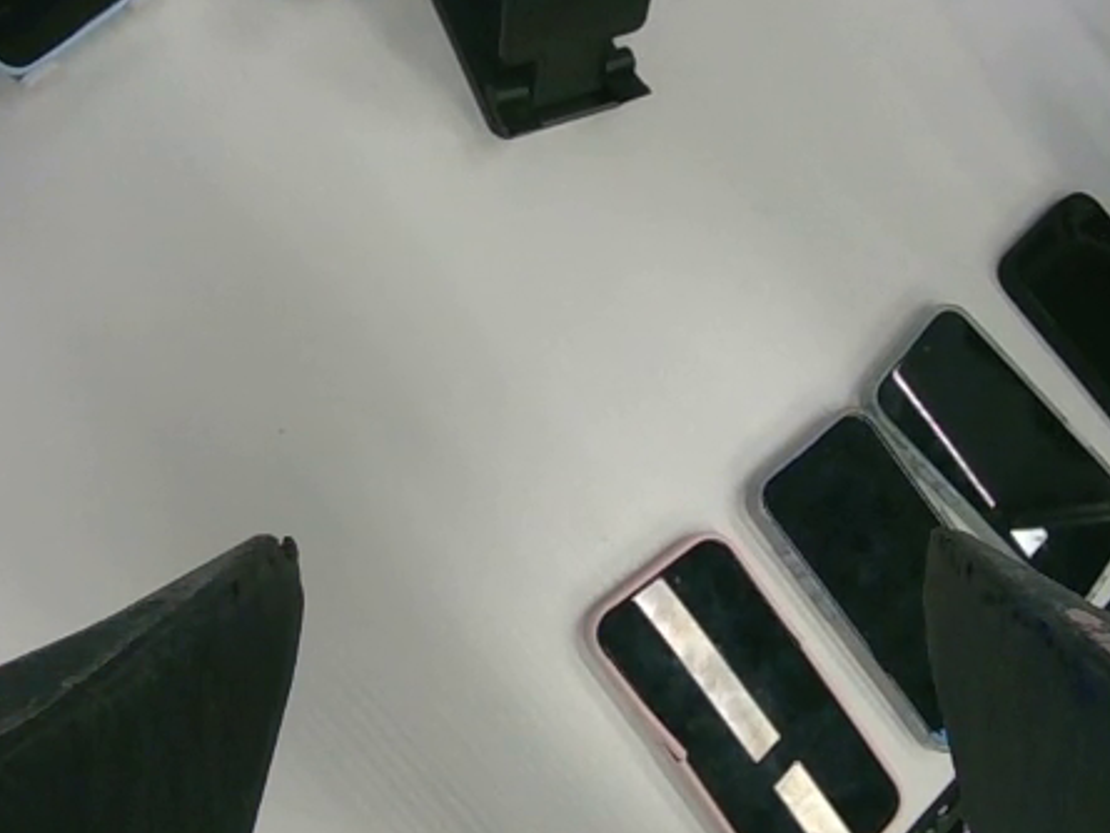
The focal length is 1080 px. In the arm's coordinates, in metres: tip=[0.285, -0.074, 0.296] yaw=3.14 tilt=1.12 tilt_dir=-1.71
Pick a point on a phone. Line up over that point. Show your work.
Phone: pixel (702, 654)
Where the gripper would land: (409, 626)
Error right in the image ≈ 0.118 m
Error up in the image ≈ -0.012 m
Image right, in the arm's axes = (cos(yaw), sin(yaw)) = (cos(3.14), sin(3.14)) = (-1.000, 0.002)
Image up, in the arm's axes = (-sin(yaw), cos(yaw)) = (-0.002, -1.000)
Move = error right × image right + error up × image up = 0.118 × (-1.000, 0.002) + (-0.012) × (-0.002, -1.000) = (-0.118, 0.012) m
Goal = tip + move = (0.285, -0.074) + (-0.118, 0.012) = (0.167, -0.062) m
Distance to move = √((-0.118)² + 0.012²) = 0.119 m
Lined up already (within 0.02 m)? 0.119 ≥ 0.02, so no
